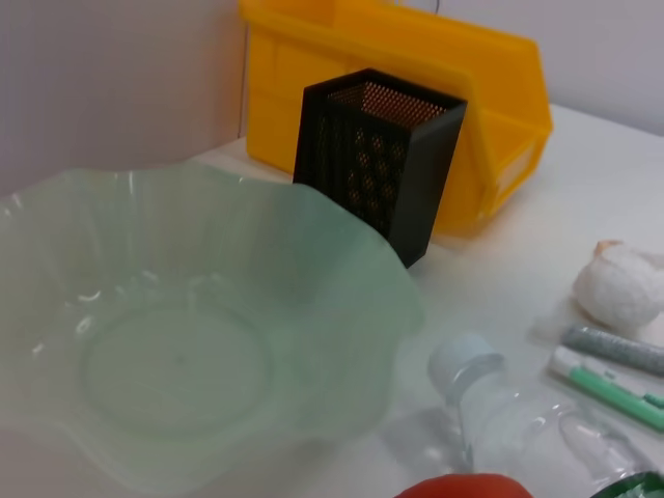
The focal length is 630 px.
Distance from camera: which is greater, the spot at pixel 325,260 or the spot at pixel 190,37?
The spot at pixel 190,37.
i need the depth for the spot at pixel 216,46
48.6 cm.
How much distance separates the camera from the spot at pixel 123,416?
28.3 cm.
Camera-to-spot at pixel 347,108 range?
34.7 cm.
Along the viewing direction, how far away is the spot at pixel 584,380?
33.5 cm.
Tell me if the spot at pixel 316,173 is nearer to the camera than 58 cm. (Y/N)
Y.
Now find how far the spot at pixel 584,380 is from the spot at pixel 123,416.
23.1 cm.
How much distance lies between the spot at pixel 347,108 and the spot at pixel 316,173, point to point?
4.6 cm.
